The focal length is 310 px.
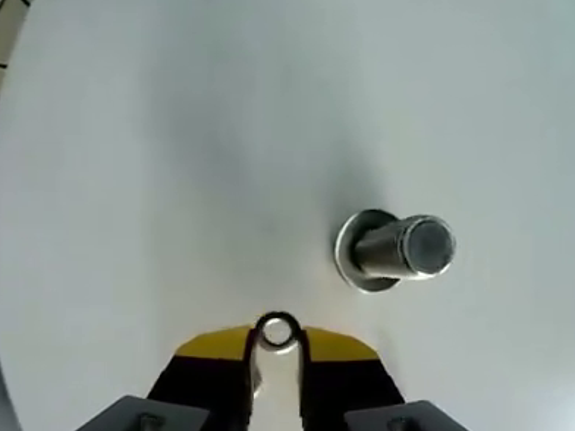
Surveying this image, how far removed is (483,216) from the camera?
0.497ft

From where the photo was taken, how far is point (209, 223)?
14.5 cm

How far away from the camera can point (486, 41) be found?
0.567ft

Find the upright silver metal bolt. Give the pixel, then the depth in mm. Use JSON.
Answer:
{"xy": [399, 249], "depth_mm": 85}

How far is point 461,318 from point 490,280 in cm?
2.8

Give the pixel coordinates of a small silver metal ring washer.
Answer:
[279,330]

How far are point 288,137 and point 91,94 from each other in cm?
12.5

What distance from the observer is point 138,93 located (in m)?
0.15

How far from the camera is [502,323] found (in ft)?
0.47

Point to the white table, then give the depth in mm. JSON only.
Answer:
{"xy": [270, 56], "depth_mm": 160}

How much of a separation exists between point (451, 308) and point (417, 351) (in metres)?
0.03

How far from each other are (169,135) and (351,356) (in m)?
0.13

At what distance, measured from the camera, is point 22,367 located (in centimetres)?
12.5

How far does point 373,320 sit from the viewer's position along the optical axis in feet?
0.46

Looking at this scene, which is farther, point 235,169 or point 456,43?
point 456,43

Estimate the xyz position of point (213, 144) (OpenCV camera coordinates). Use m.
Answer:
(-0.037, -0.036, 0.151)

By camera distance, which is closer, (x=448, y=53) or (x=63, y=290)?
(x=63, y=290)

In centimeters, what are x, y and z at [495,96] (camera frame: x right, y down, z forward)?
(14.2, -7.7, 16.5)

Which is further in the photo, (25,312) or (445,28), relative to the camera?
(445,28)

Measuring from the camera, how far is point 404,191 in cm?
15.1
